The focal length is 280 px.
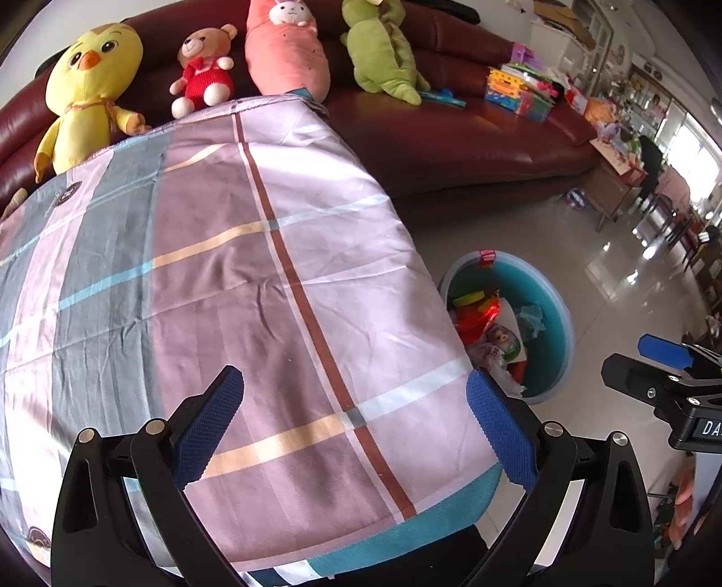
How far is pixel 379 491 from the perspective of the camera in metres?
0.156

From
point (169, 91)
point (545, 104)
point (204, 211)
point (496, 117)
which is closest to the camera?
point (204, 211)

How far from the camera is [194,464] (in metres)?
0.061

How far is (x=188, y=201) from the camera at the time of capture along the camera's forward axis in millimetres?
292

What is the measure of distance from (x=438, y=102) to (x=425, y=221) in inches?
18.05

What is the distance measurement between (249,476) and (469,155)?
830mm

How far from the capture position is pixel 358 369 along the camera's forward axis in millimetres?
207

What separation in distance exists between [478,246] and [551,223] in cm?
69.0

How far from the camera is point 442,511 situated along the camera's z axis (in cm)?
15.4

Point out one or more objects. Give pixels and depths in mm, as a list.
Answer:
- checked cloth [234,280]: 236 mm

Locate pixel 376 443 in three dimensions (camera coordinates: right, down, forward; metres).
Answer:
(0.011, 0.106, 0.177)

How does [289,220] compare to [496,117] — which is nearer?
[289,220]

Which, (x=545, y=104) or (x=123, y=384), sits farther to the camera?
(x=545, y=104)

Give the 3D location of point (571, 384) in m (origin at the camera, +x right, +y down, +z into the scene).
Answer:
(0.771, 0.327, 0.762)

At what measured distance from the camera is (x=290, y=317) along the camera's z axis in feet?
0.732

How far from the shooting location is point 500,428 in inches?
3.02

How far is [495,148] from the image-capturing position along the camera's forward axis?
0.729m

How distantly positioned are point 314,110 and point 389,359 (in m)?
0.492
